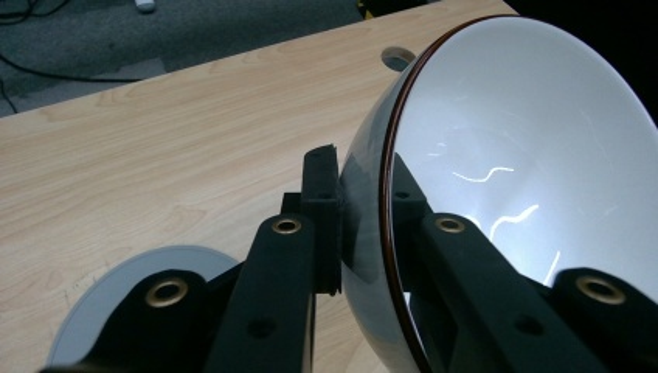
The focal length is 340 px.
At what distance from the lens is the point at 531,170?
166 mm

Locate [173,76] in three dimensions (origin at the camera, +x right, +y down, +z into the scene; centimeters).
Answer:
(-17.7, -12.4, 38.0)

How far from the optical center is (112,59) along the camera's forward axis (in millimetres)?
1148

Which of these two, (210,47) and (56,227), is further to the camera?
(210,47)

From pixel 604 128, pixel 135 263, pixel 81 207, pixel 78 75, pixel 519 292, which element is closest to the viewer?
pixel 519 292

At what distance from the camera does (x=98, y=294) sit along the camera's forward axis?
261 mm

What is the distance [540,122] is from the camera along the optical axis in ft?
0.521

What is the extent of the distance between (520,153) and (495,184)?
1.9 cm

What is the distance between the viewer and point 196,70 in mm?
388

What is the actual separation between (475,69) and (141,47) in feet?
4.442

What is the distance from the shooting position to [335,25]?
1367 mm

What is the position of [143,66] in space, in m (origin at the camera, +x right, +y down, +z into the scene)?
(-0.639, -0.415, 1.150)

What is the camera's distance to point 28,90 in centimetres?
105.3

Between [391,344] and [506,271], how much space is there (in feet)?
0.111

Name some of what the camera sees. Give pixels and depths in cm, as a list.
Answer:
- bowl [512,170]: 16.6 cm

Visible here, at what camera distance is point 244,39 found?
1.268 m

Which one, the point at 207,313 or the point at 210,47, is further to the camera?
the point at 210,47

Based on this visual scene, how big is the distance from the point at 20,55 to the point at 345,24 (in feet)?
3.758
